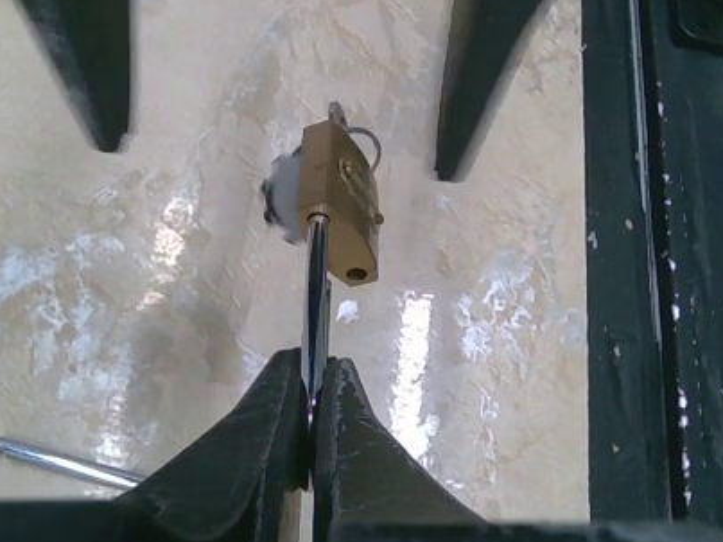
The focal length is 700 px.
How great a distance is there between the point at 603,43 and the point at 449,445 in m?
0.239

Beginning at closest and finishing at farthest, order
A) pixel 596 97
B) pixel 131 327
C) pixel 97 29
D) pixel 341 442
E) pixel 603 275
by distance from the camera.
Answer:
pixel 341 442, pixel 97 29, pixel 131 327, pixel 603 275, pixel 596 97

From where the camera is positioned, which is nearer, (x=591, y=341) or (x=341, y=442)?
(x=341, y=442)

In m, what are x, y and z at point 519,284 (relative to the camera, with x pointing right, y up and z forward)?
(0.070, -0.006, 0.311)

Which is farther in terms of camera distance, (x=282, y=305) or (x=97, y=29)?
(x=282, y=305)

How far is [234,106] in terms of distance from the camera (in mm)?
315

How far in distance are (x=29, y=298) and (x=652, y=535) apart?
270mm

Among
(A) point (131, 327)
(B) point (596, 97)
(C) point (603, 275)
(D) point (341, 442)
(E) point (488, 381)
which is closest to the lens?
(D) point (341, 442)

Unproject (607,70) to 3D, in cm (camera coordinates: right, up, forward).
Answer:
(13.1, 10.7, 37.2)

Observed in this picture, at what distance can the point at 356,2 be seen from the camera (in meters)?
0.352

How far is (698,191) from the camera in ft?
1.135

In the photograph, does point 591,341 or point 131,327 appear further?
point 591,341

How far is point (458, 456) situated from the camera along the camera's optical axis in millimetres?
276

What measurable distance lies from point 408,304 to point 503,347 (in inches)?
1.75

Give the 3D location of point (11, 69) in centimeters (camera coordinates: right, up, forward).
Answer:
(-15.2, 8.8, 29.9)

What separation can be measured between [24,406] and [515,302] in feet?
0.658

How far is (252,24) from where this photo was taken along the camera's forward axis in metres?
0.334

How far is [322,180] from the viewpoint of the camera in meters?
0.149

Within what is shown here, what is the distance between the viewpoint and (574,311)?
0.311 m

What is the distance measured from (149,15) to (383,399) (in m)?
0.207

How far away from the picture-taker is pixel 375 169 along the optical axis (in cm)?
31.8

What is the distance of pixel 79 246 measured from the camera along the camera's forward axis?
276 millimetres

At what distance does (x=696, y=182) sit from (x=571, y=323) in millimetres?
108
